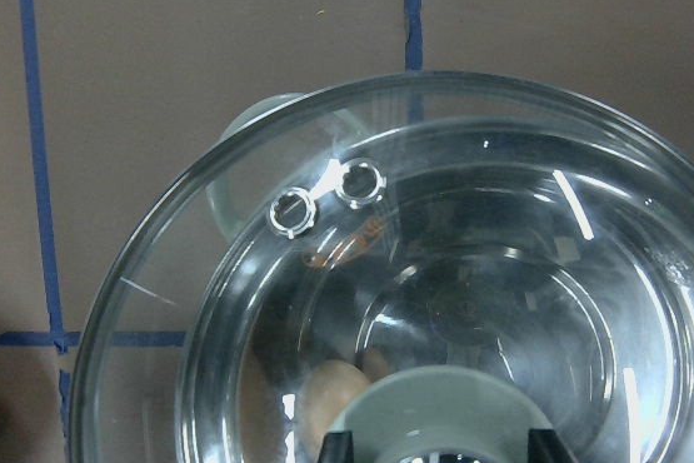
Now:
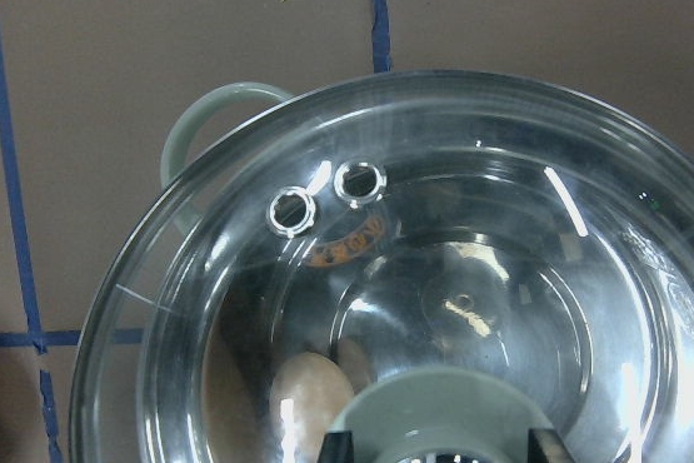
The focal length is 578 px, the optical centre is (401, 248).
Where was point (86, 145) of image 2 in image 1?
[117, 148]
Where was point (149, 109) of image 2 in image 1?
[182, 114]
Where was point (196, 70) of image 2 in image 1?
[231, 78]
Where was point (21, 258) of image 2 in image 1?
[46, 257]
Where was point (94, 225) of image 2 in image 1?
[121, 227]
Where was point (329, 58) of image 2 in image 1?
[362, 70]
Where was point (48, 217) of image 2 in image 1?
[75, 217]
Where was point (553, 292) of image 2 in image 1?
[583, 303]
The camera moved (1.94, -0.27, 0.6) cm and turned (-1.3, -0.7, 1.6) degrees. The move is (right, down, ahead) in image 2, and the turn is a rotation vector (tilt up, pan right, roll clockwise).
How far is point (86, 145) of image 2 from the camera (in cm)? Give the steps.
Match in image 1: (117, 148)
Lens distortion: small
With the camera's turn undone = (117, 148) rotated by (1.3, 0.7, -1.6) degrees = (122, 143)
Disparity in x = 122 - 86 = 36 px
Pixels from centre = 122 - 401 = -279 px
Depth = (focal length × move right - pixels from centre × move ahead) / disparity = (578 × 1.94 - (-279) × 0.6) / 36 = (1121.32 - (-167.4)) / 36 = 1288.72 / 36 = 35.8 cm
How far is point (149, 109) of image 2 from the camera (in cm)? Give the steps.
Match in image 1: (182, 114)
Lens distortion: small
With the camera's turn undone = (182, 114) rotated by (1.3, 0.7, -1.6) degrees = (185, 107)
Disparity in x = 185 - 149 = 36 px
Pixels from centre = 185 - 401 = -216 px
Depth = (focal length × move right - pixels from centre × move ahead) / disparity = (578 × 1.94 - (-216) × 0.6) / 36 = (1121.32 - (-129.6)) / 36 = 1250.92 / 36 = 34.7 cm
